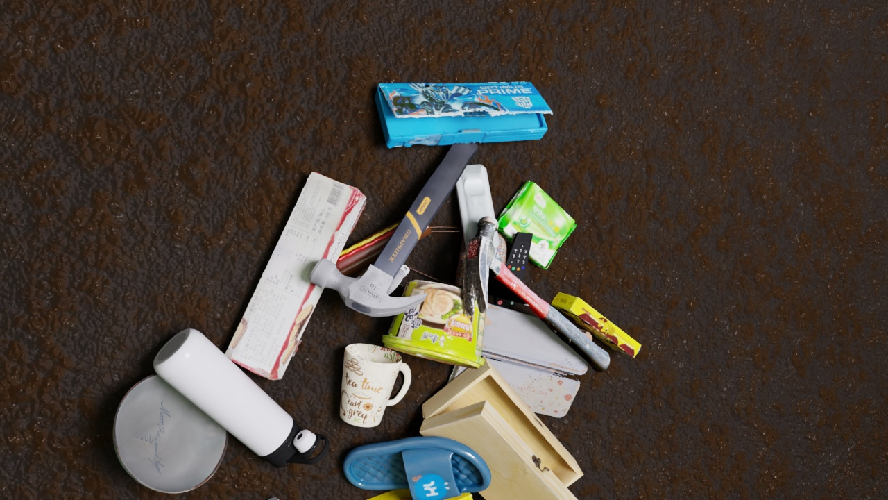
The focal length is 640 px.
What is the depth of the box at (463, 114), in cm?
90.6
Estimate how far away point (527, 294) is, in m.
0.91
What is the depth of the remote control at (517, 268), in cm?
97.3
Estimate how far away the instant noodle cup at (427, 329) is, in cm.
89.2
